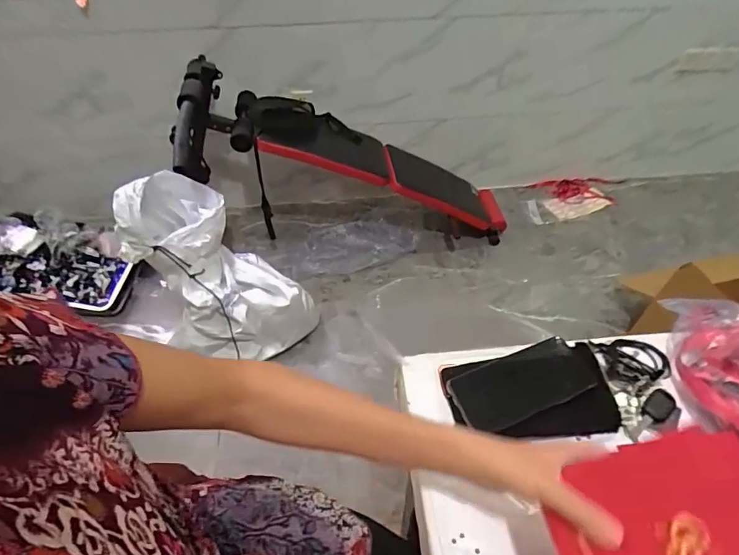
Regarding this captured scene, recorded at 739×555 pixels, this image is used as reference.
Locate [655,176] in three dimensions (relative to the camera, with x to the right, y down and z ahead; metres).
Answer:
(1.341, -0.474, 2.125)

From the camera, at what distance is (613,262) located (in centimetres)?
185.9

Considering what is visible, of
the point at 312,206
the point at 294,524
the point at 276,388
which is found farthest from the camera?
the point at 312,206

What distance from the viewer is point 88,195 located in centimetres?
185.8

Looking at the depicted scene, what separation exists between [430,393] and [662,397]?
280mm

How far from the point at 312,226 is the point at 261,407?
1615 millimetres

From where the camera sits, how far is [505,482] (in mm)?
381

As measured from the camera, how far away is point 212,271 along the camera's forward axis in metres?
1.505

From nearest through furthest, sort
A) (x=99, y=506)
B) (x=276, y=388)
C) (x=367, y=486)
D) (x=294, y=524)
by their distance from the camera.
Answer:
(x=99, y=506), (x=276, y=388), (x=294, y=524), (x=367, y=486)

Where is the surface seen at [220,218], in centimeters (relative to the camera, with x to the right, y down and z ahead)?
(-52.5, -20.6, 159.1)

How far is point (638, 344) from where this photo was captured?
2.035 feet

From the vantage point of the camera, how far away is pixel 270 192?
2.012 metres

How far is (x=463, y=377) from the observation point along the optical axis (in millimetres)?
556

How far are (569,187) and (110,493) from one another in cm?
212.6

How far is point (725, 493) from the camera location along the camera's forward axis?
0.467m

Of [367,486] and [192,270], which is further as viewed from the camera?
[192,270]

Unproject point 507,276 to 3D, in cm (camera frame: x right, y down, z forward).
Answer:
(56.8, -0.3, 186.8)

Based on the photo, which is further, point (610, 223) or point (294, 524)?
point (610, 223)

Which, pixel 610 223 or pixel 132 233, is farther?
pixel 610 223

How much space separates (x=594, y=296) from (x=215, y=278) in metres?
1.359

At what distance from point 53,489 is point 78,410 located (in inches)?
2.02

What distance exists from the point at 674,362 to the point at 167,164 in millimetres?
1667

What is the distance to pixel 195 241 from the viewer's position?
144.2 cm
